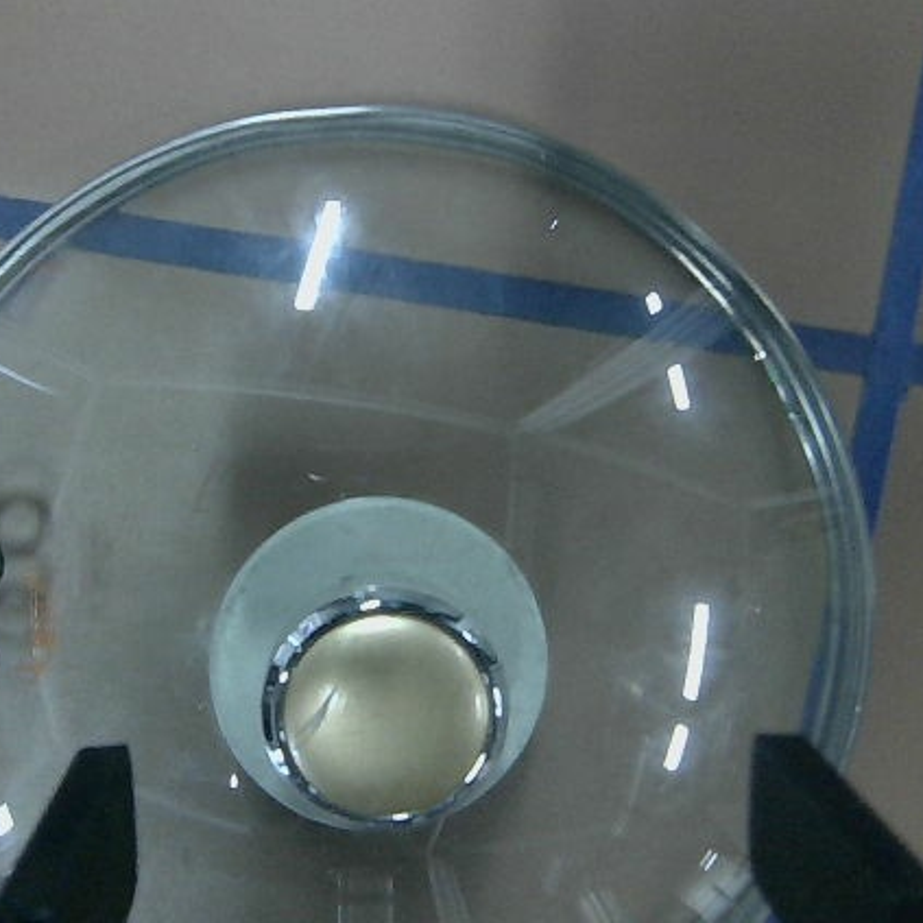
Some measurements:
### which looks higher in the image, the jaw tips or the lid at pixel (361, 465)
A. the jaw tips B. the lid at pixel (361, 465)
B

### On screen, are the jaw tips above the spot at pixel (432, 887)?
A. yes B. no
A

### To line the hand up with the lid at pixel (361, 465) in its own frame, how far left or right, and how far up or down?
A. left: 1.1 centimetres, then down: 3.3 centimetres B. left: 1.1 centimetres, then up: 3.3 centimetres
B

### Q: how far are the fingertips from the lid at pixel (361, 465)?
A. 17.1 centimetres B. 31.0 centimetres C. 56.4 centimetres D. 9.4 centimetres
D

